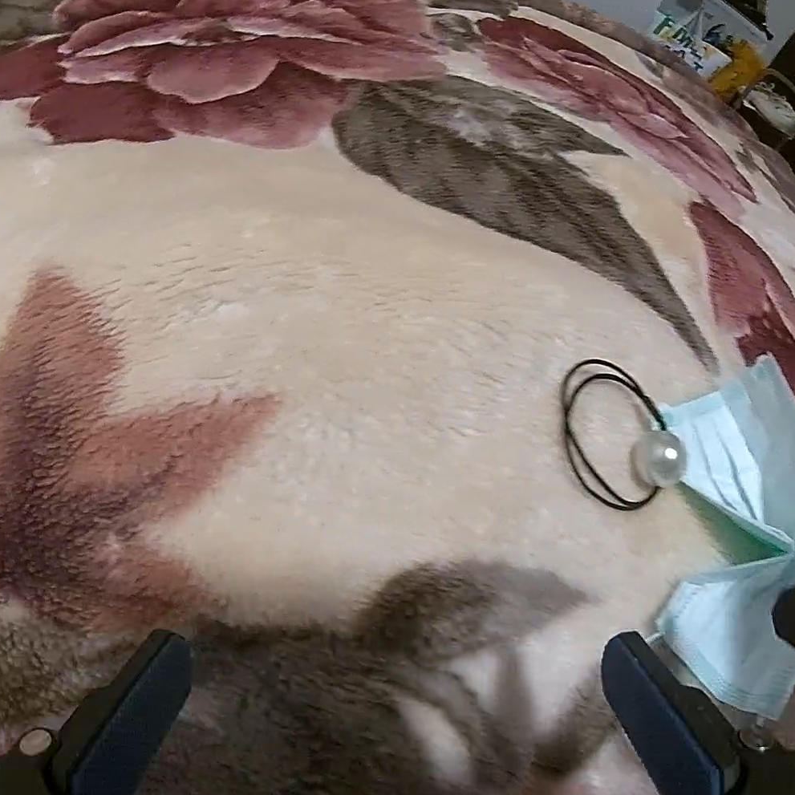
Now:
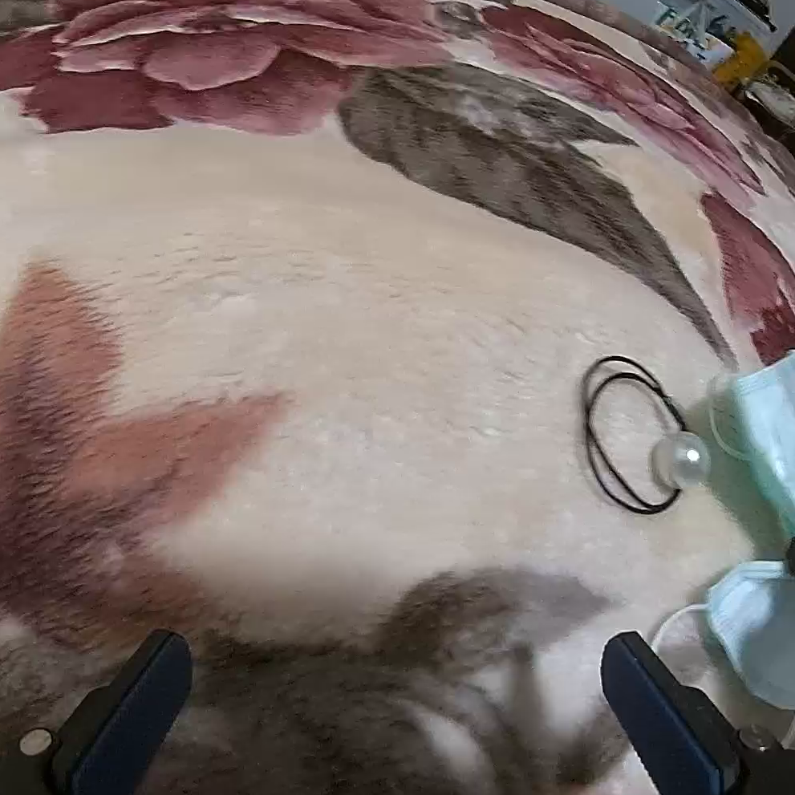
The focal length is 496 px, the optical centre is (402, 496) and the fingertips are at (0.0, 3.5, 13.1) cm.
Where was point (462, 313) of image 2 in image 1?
[443, 319]
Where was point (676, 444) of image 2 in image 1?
[655, 443]
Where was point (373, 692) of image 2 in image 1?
[353, 676]
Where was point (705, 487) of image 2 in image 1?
[683, 485]
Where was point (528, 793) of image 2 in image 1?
[504, 779]
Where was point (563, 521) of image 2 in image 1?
[539, 518]
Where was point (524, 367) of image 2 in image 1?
[502, 370]
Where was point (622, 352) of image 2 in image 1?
[601, 356]
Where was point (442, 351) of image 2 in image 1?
[423, 355]
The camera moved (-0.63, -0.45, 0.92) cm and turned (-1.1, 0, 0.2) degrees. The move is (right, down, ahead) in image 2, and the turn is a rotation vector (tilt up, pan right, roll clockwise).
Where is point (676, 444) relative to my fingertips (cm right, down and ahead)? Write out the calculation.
Match in image 1: (655, 443)
Lens distortion: too large to triangulate
Estimated depth ≈ 17.3 cm
Right of the camera ≈ 10.8 cm
Down from the camera ≈ -2.0 cm
From the fingertips = (right, down, depth) − fingertips = (10.8, -2.0, 17.3) − (0.0, 3.5, 13.1) = (10.8, -5.5, 4.2) cm
Between the fingers? no
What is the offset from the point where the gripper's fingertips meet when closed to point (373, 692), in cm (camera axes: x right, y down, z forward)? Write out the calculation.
Match in image 1: (353, 676)
Lens distortion: small
Without the rotation = (353, 676) rotated by (1.1, 0, -0.2) degrees = (354, 665)
Parallax in y = 665 − 692 = -27 px
Pixels from centre = 665 − 496 = 169 px
Depth = (focal length × move down − pixels from centre × move ahead) ÷ parallax = (496 × (-0.45) − 169 × 0.92) ÷ (-27) = (-223.2 − 155.48) ÷ (-27) = -378.68 ÷ (-27) = 14.0 cm
Right of the camera ≈ -0.9 cm
Down from the camera ≈ 5.9 cm
From the fingertips = (right, down, depth) − fingertips = (-0.9, 5.9, 14.0) − (0.0, 3.5, 13.1) = (-0.9, 2.4, 0.9) cm
Between the fingers? no
